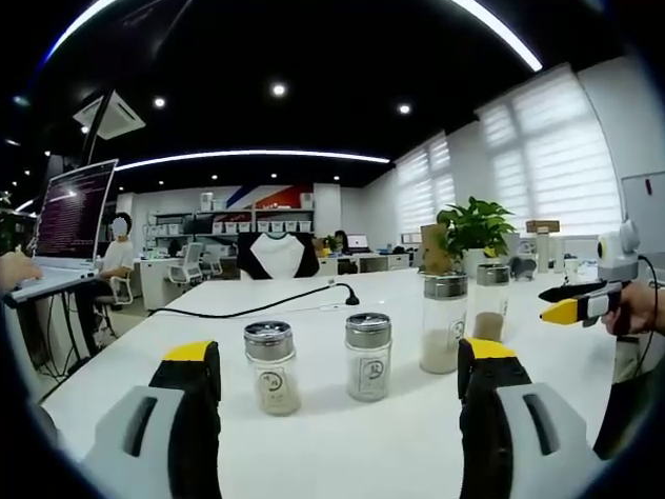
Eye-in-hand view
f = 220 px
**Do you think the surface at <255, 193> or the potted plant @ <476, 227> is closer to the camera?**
the potted plant @ <476, 227>

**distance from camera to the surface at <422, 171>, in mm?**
3469 mm

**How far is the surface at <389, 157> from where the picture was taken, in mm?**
4209 mm

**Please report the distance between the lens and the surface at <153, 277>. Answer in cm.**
238.0 cm

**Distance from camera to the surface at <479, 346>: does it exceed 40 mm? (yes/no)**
yes

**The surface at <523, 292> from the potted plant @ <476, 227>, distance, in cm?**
37.7 cm

